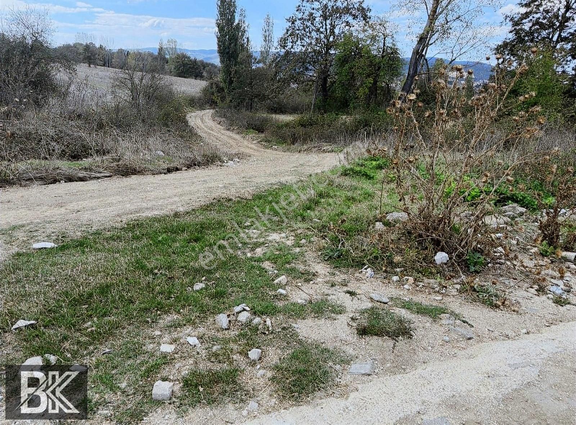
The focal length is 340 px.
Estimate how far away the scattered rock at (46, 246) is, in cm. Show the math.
Edges: (32, 246), (56, 244)
Actual span ~ 29.1 cm
Apparent span = sqrt((56 - 32)**2 + (246 - 244)**2) = 24 px
Depth = focal length * actual span / apparent span = 340 * 29.1 / 24 = 412.2 cm
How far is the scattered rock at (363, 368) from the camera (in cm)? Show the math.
Edges: (349, 368), (375, 368)
Actual span ~ 17.8 cm
Apparent span = 375 - 349 = 26 px
Depth = focal length * actual span / apparent span = 340 * 17.8 / 26 = 232.8 cm
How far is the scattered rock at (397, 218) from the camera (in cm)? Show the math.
Edges: (386, 217), (408, 217)
Actual span ~ 33.2 cm
Apparent span = 408 - 386 = 22 px
Depth = focal length * actual span / apparent span = 340 * 33.2 / 22 = 513.1 cm
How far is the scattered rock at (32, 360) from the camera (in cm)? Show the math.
Edges: (22, 364), (42, 364)
Actual span ~ 14.4 cm
Apparent span = 42 - 22 = 20 px
Depth = focal length * actual span / apparent span = 340 * 14.4 / 20 = 244.8 cm
